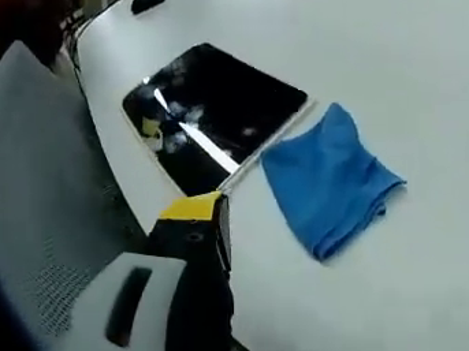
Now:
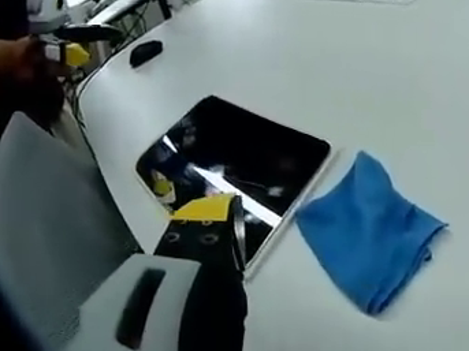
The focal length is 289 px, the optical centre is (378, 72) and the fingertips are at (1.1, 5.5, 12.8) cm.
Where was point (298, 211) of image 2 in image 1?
[265, 150]
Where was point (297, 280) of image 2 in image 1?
[253, 218]
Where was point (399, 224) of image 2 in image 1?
[360, 176]
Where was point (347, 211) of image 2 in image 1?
[312, 155]
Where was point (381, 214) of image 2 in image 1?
[343, 163]
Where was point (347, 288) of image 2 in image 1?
[299, 231]
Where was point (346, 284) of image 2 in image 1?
[299, 227]
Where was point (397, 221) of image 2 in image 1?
[357, 173]
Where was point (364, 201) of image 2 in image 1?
[328, 148]
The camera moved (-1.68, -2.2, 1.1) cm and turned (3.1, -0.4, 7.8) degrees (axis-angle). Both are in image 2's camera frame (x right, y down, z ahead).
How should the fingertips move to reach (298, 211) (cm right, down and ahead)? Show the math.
Same point in image 1: (265, 150)
Lens distortion: too large to triangulate
Estimated depth ≈ 20.6 cm
Right of the camera ≈ -6.4 cm
Down from the camera ≈ 11.1 cm
From the fingertips = (right, down, depth) - fingertips = (-6.4, 11.1, 20.6) - (1.1, 5.5, 12.8) = (-7.5, 5.6, 7.8) cm
Would closing now pinch that exact spot? no
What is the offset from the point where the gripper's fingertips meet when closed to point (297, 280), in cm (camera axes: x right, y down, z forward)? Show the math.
Same point in image 1: (253, 218)
Lens distortion: too large to triangulate
Estimated depth ≈ 16.2 cm
Right of the camera ≈ -5.8 cm
Down from the camera ≈ 15.0 cm
From the fingertips = (right, down, depth) - fingertips = (-5.8, 15.0, 16.2) - (1.1, 5.5, 12.8) = (-6.9, 9.5, 3.4) cm
Would closing now pinch that exact spot? no
